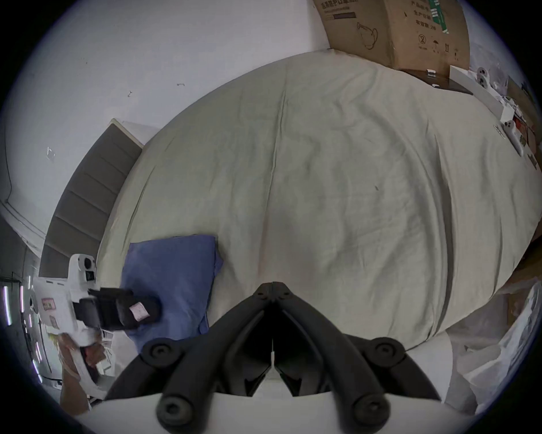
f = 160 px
<question>Between the spot at [301, 218] and the spot at [351, 257], which is further from where the shot was taken?
A) the spot at [301, 218]
B) the spot at [351, 257]</question>
<answer>A</answer>
<question>Camera distance of the spot at [217, 161]?
A) 152 mm
B) 305 mm
C) 38 mm
D) 76 mm</question>
<answer>B</answer>
<question>How far away from the viewer does the spot at [274, 156] sit?
A) 1082 mm
B) 516 mm
C) 117 mm
D) 246 mm</question>
<answer>D</answer>
<question>Compute the depth of the spot at [405, 141] in camera coordinates.
A) 167 mm
B) 276 mm</question>
<answer>A</answer>
<question>The spot at [314, 201] or the spot at [184, 148], farther from camera?
A) the spot at [314, 201]
B) the spot at [184, 148]</question>
<answer>B</answer>
<question>How far is the spot at [274, 156] located from the spot at [405, 141]?
A) 98 mm
B) 207 mm</question>
<answer>B</answer>
<question>what's the real distance the spot at [351, 257] to the spot at [184, 148]
A) 120 mm
B) 515 mm
C) 249 mm</question>
<answer>B</answer>
<question>Not the pixel distance, the real one: how far is the spot at [314, 201] from the spot at [301, 218]?
A) 6 mm
B) 25 mm
C) 53 mm
D) 12 mm</question>
<answer>B</answer>
